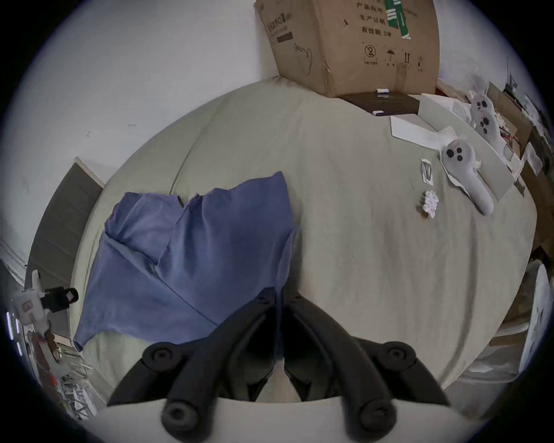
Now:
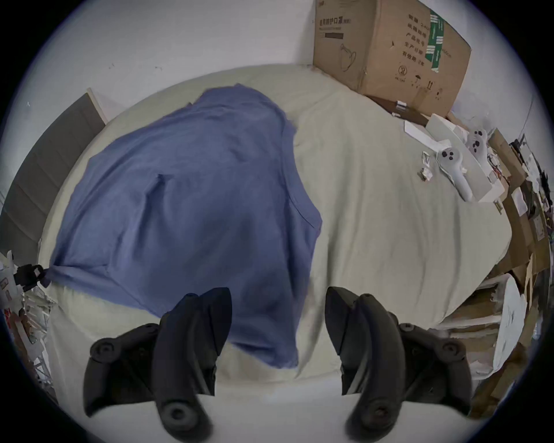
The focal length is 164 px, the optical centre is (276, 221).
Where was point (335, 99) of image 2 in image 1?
[298, 121]
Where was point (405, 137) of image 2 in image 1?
[395, 144]
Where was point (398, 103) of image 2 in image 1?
[378, 92]
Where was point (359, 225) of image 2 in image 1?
hidden
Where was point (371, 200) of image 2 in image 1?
[335, 295]
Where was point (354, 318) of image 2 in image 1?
on the gripper
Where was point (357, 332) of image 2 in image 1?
on the gripper
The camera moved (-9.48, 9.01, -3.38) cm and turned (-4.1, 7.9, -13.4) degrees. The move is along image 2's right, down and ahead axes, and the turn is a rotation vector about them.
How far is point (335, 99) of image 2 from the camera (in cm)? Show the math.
Same point in image 1: (298, 121)
Lens distortion: too large to triangulate
Depth by eye ≈ 32.4 cm
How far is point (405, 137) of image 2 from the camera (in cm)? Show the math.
Same point in image 1: (395, 144)
Lens distortion: too large to triangulate
Depth by eye ≈ 25.5 cm
